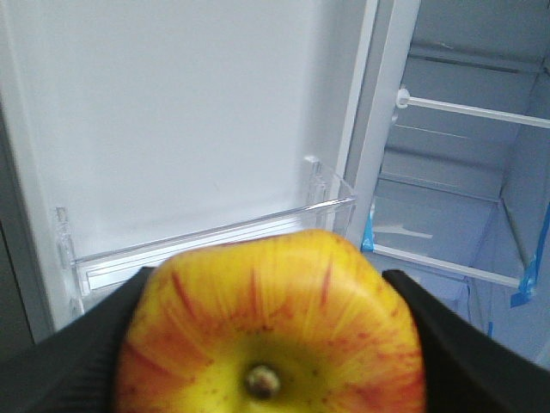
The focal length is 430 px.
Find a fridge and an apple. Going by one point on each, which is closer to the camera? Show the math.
Fridge: pixel (174, 126), depth ~ 38.0 cm
Apple: pixel (284, 323), depth ~ 8.4 cm
Compare the depths: 8.4 < 38.0
Closer: apple
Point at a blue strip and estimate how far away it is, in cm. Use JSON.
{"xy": [522, 297], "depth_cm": 81.5}
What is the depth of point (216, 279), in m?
0.090
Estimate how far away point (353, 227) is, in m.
0.560
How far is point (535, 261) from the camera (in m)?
0.800
